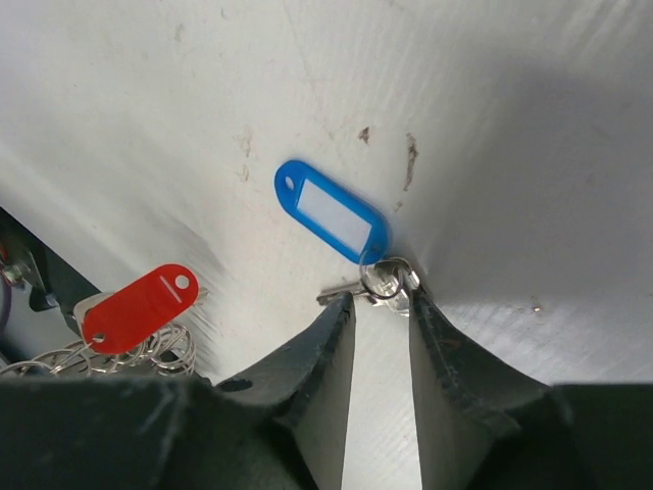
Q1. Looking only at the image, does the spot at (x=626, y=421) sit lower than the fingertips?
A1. yes

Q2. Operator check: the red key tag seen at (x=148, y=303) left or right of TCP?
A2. left

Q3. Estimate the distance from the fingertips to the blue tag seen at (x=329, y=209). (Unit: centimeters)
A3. 3.6 centimeters

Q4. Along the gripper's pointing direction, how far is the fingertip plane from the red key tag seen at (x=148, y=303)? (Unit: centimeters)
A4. 1.4 centimeters

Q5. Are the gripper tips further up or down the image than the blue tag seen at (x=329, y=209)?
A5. down

